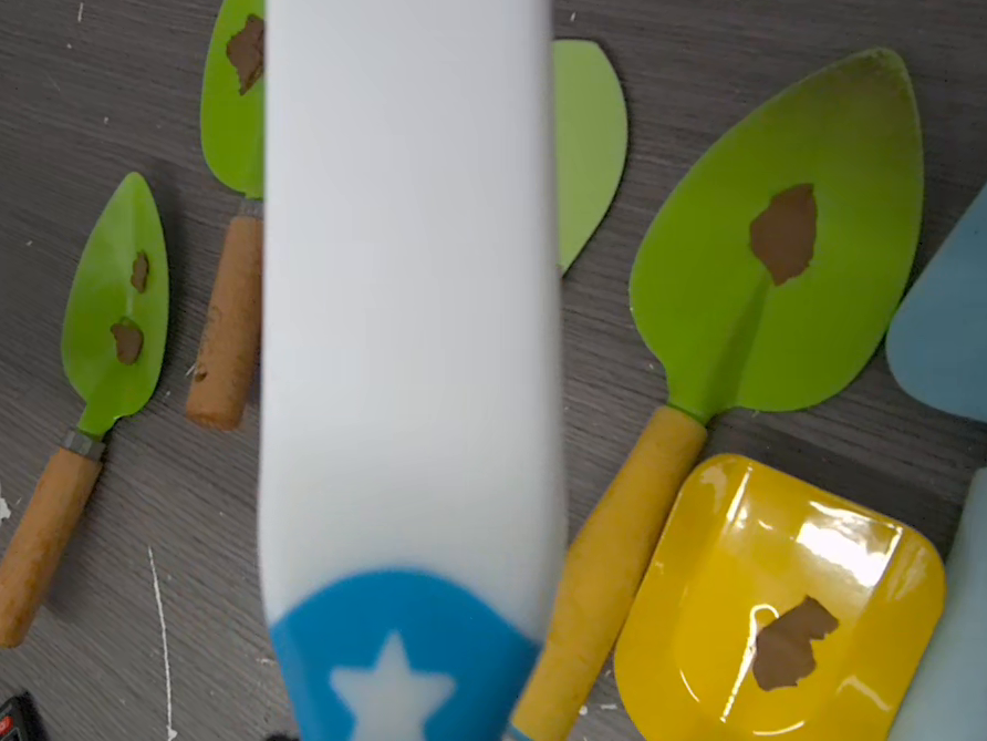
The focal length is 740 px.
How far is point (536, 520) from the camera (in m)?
0.073
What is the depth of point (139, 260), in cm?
33.5
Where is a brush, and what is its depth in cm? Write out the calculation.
Location: (403, 194)
Edge pixels: (261, 402), (561, 402)
Size in the image = 561 − 261 = 300 px
Physical size ≈ 3.1 cm
Depth = focal length × physical size ÷ size in the image = 740 × 3.1 ÷ 300 = 7.6 cm
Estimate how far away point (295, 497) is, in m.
0.076
